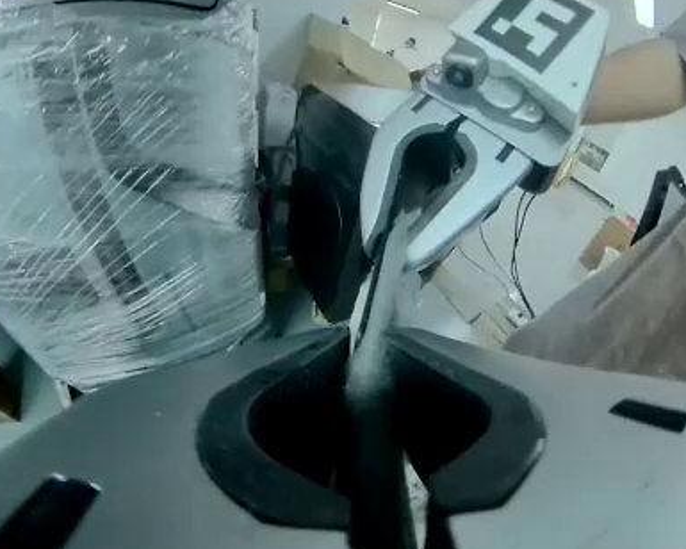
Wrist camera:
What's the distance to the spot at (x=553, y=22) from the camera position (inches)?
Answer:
3.0 in
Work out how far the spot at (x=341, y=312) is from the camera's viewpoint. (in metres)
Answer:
1.064 m
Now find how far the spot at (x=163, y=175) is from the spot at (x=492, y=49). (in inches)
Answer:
18.0 in
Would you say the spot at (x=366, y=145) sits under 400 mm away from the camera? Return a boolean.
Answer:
False
